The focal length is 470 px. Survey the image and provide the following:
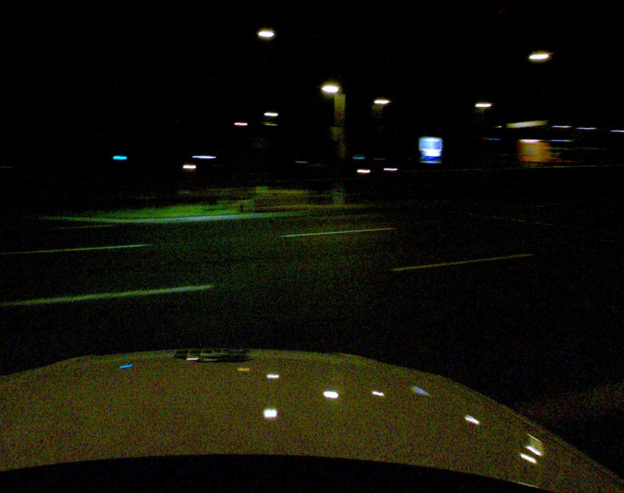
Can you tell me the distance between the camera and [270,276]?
670cm

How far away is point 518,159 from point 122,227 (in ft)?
104

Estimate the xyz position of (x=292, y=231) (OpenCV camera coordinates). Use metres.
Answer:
(-0.43, -0.32, 10.59)

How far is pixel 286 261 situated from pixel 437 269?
223 cm

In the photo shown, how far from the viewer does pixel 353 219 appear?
12.9 m

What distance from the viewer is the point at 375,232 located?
35.9 feet

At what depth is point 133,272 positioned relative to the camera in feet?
20.8

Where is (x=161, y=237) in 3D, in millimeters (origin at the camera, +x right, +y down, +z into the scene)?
(-3063, -129, 9355)

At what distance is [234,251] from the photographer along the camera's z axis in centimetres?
835

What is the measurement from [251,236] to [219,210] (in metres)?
3.57

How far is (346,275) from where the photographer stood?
695 cm

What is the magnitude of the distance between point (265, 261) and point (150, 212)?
5826 millimetres

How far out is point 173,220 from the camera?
11883 mm

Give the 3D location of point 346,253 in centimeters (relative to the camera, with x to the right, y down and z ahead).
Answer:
(58, 10, 862)

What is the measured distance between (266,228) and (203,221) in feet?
6.13

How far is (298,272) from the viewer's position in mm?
6952

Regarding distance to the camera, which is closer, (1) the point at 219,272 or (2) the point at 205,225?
(1) the point at 219,272

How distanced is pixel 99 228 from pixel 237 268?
500cm

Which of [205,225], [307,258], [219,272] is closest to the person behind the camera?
[219,272]

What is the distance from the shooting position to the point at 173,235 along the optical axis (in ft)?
31.7

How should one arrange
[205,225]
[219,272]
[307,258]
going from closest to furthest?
[219,272] < [307,258] < [205,225]
